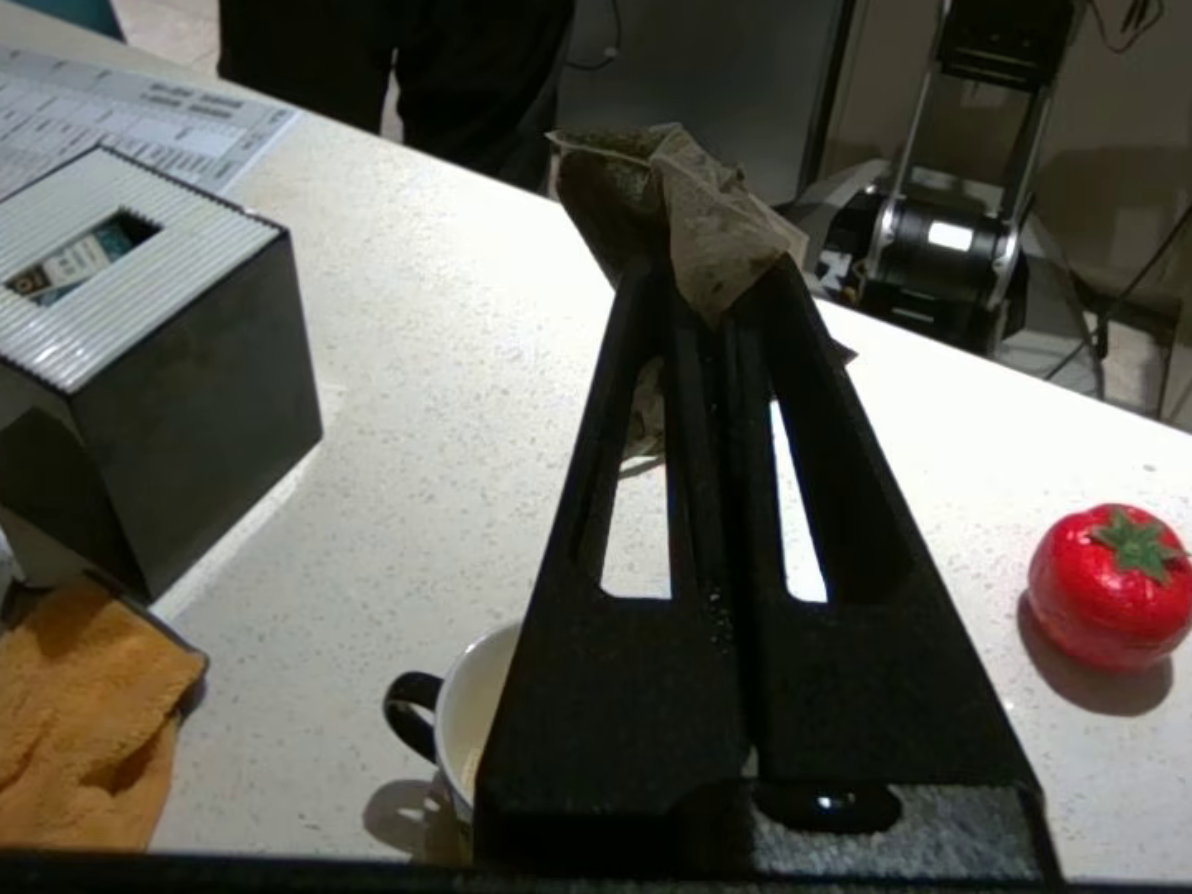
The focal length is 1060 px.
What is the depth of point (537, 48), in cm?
111.6
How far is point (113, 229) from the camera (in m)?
0.516
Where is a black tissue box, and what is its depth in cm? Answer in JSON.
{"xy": [103, 365], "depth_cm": 44.8}
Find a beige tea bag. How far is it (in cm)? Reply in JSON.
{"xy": [682, 201], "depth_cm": 11.3}
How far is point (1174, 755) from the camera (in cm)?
48.2
